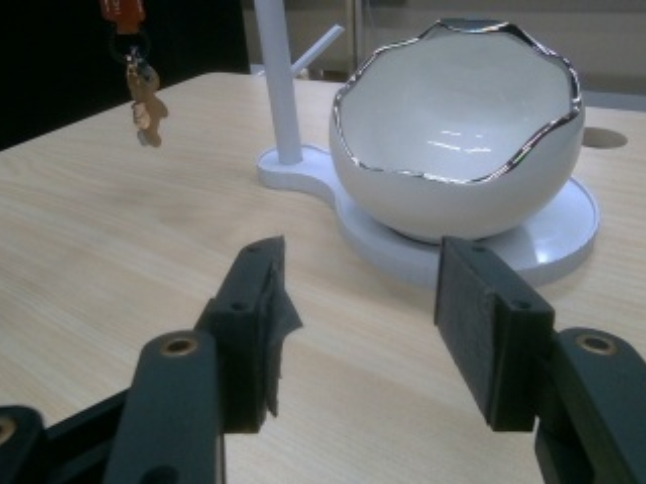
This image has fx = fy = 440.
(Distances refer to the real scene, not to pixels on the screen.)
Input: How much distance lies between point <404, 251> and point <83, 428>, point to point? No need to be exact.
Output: 208 millimeters
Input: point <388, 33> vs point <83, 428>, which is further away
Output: point <388, 33>
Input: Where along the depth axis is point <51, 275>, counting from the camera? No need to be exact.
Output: 282 millimeters
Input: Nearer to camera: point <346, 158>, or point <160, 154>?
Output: point <346, 158>
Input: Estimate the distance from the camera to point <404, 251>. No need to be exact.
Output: 253 millimeters
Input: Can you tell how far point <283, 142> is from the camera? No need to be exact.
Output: 351 millimeters
